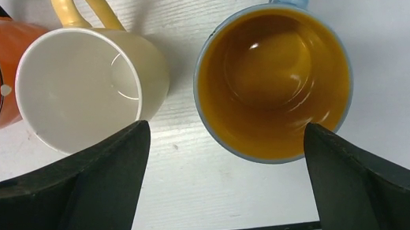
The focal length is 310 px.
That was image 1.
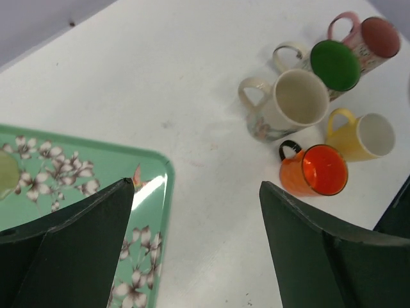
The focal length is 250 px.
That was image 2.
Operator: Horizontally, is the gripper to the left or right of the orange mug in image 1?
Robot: right
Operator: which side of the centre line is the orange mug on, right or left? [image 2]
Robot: right
